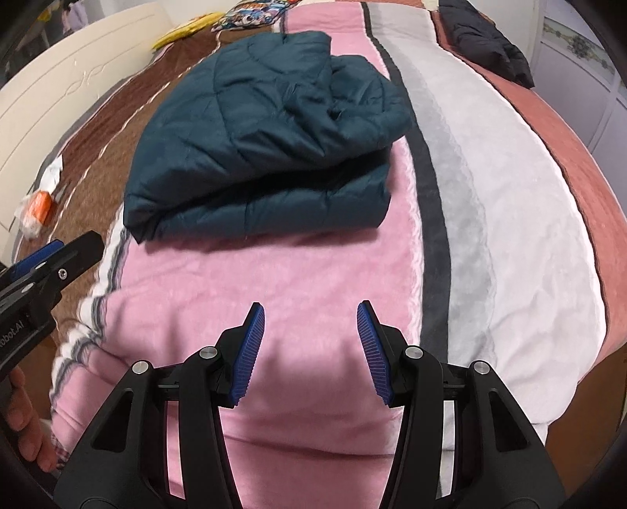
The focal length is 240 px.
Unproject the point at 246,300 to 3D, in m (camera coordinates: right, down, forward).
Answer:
(-0.055, 0.043, 0.196)

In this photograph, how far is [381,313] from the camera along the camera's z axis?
18.2 cm

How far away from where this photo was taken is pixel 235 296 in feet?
0.649

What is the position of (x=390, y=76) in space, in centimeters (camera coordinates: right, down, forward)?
(15.9, -35.2, 36.2)

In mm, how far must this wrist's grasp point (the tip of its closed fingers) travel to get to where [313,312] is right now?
60

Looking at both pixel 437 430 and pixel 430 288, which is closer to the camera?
pixel 437 430

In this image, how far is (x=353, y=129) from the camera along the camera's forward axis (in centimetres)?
13.4

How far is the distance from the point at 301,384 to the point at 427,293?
127 mm

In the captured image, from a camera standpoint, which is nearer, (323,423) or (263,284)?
(323,423)

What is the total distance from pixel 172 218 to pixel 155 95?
0.644 m

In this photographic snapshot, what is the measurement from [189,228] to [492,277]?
0.282 m

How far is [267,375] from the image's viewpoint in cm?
16.9

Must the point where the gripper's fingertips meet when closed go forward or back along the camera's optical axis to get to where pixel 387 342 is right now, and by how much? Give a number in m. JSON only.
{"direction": "back", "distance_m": 0.045}

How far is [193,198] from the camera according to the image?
0.178m

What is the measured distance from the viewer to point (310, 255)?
0.208 m

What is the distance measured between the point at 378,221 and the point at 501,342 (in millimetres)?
160

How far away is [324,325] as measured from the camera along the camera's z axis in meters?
0.183

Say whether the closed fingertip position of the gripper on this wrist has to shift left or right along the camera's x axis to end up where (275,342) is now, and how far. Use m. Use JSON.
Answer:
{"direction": "left", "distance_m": 0.030}

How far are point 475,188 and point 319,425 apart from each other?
11.14 inches

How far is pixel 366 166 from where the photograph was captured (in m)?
0.168

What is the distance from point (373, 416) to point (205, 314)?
0.164 metres

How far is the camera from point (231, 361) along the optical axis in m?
0.074

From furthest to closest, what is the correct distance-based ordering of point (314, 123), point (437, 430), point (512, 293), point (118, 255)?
point (118, 255), point (512, 293), point (314, 123), point (437, 430)

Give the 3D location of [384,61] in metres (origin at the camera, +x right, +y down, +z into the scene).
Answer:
(0.175, -0.451, 0.411)

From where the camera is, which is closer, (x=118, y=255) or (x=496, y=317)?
(x=496, y=317)

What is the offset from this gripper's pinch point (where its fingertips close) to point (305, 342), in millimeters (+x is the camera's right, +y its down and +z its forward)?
(-6, 36, 49)

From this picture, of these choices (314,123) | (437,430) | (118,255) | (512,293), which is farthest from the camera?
(118,255)
